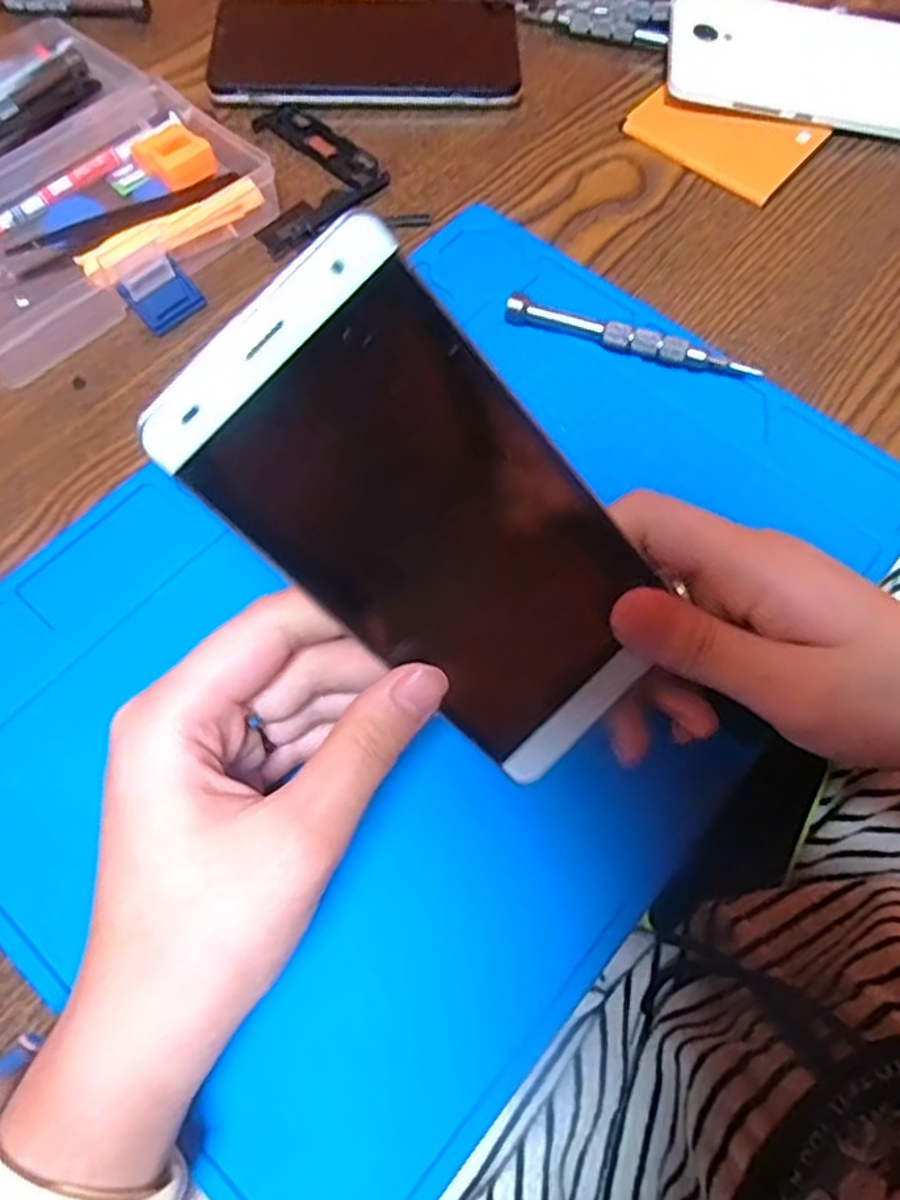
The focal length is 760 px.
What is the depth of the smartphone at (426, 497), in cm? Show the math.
Edges: (234, 315), (618, 699)
True span across the view ≈ 13.7 cm
Apparent span = √((618 - 234)² + (699 - 315)²) = 543 px
Distance from the camera = focal length × true span / apparent span = 760 × 13.7 / 543 = 19.2 cm
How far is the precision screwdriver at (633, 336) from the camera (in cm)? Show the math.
Edges: (505, 306), (762, 375)
True span across the view ≈ 10.7 cm
Apparent span = √((762 - 505)² + (375 - 306)²) = 266 px
Distance from the camera = focal length × true span / apparent span = 760 × 10.7 / 266 = 30.6 cm
